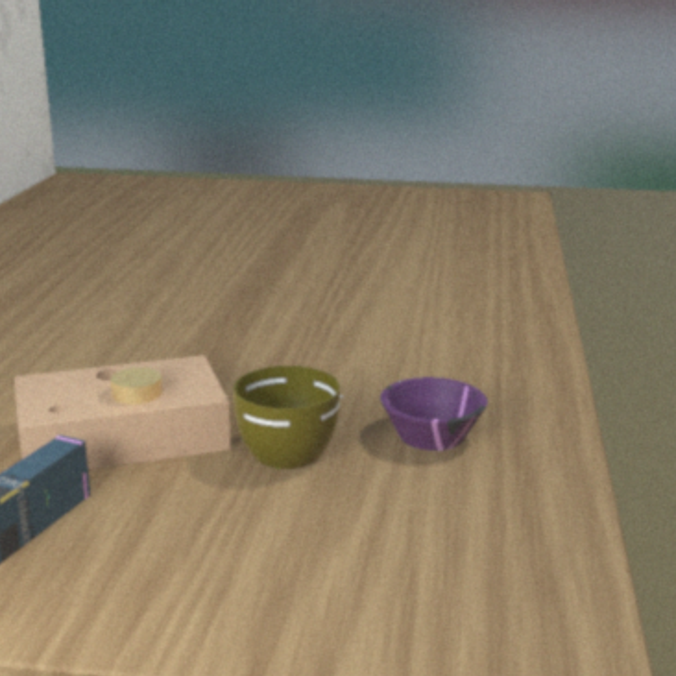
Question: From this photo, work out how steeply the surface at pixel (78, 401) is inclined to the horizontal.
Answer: Approximately 0°

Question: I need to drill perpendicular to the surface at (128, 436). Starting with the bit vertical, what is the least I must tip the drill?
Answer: Approximately 90°

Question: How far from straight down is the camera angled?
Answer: Approximately 68°

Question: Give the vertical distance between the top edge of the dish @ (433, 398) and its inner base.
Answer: Approximately 2.8 cm

